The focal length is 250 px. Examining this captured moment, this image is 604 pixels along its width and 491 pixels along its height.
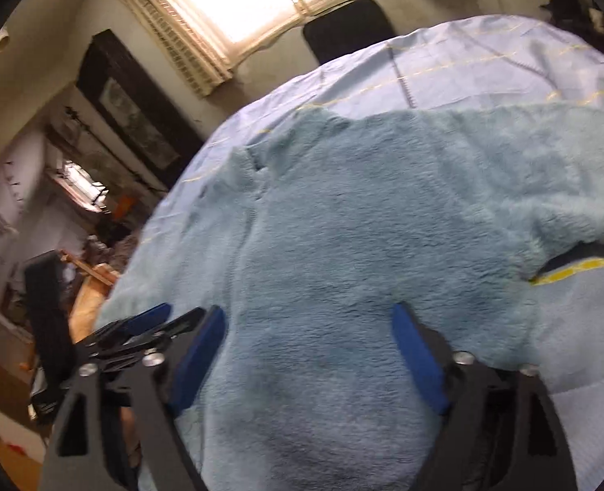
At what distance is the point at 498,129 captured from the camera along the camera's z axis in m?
0.119

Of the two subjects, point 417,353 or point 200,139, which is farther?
point 200,139

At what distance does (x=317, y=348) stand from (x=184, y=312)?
144 millimetres

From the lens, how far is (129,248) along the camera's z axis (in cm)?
212.3

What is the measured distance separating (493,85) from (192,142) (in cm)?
181.4

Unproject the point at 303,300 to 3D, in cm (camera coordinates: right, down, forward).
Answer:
(0.1, 2.9, 13.2)

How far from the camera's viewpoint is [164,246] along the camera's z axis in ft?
1.029

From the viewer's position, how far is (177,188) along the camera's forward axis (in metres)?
0.524

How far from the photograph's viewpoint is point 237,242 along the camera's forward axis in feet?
0.644

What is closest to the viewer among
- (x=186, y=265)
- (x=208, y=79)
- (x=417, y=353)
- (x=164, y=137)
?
(x=417, y=353)

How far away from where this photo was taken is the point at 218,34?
106.9 cm

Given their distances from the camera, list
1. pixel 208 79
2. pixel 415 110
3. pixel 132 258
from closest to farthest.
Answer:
pixel 415 110 → pixel 132 258 → pixel 208 79

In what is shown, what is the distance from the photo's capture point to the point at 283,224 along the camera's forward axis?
17.3 centimetres

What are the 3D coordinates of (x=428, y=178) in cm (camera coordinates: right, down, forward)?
(7.2, -3.8, 12.7)

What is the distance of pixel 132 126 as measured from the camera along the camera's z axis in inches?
56.65

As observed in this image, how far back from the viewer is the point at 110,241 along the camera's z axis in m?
3.098

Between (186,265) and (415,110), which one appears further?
(186,265)

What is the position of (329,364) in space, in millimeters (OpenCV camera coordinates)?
(12, 54, 105)

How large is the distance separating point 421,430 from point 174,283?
0.247 meters

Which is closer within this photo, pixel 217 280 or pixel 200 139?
pixel 217 280

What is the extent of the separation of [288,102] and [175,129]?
1419 millimetres

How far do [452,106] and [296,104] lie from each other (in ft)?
1.015

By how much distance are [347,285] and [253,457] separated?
103 millimetres
